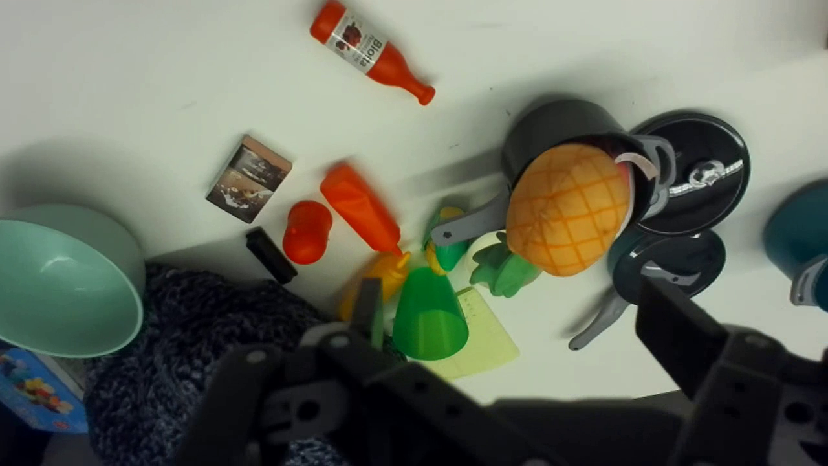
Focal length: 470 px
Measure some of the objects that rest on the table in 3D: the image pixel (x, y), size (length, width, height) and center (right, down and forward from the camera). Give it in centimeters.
1. red toy bottle: [347, 191]; [10.3, 3.5, 3.4]; [-4.4, -2.6, 46.4] cm

